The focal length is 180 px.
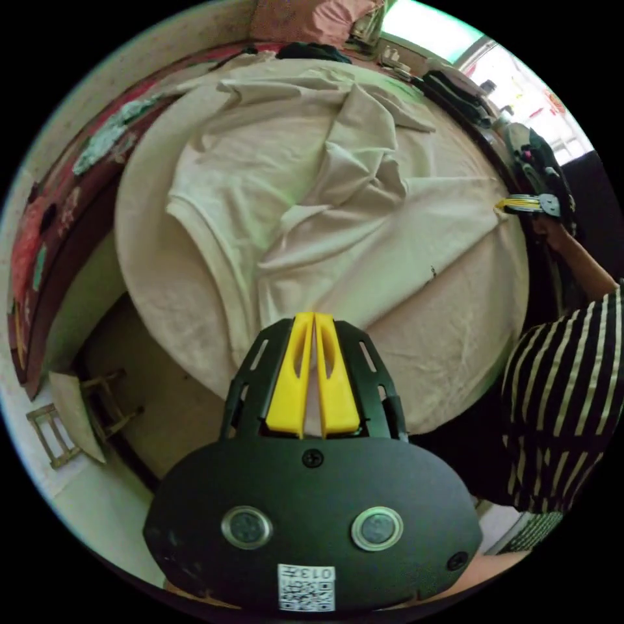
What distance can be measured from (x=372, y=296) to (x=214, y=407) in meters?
0.92

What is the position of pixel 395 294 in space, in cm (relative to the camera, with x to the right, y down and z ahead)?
(8.1, -2.2, 17.2)

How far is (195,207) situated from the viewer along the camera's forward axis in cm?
13.0

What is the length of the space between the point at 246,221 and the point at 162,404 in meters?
1.10

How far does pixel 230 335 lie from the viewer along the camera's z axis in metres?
0.14

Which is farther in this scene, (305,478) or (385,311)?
(385,311)

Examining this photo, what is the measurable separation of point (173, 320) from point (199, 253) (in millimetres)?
67

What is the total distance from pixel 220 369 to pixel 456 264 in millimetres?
306

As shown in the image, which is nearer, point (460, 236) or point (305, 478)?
point (305, 478)

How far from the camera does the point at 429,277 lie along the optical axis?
181 millimetres

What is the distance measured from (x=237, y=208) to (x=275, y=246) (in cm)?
5.6

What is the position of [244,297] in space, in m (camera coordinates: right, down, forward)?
(-0.059, -0.015, 0.147)

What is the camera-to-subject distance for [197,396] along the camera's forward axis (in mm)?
736

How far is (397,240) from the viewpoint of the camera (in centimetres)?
17.5

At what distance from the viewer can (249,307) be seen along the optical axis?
0.15m

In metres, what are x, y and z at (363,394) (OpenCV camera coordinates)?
(0.020, 0.032, 0.069)

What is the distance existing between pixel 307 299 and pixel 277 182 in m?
0.13

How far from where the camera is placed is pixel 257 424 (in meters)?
0.06

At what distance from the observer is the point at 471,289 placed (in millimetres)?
201

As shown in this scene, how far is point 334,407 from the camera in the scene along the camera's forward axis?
2.60 inches
